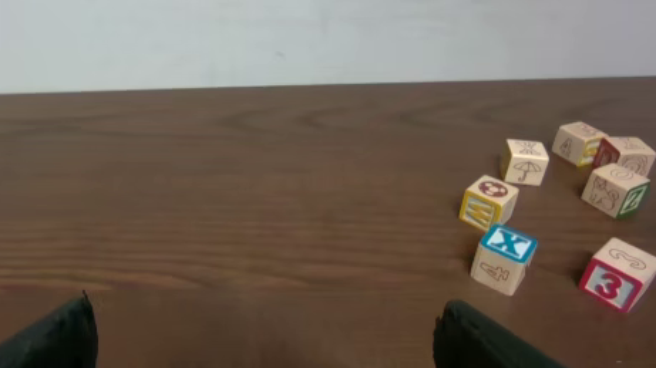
- left or right the wooden block at x=615, y=192: right
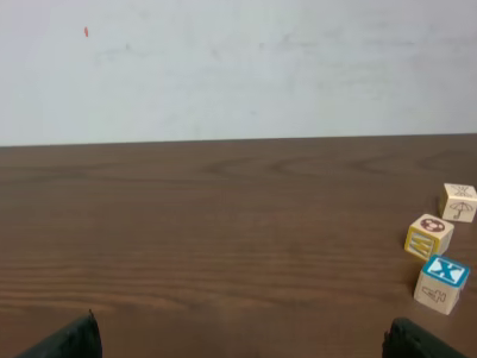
- left or right the wooden block at x=428, y=234: right
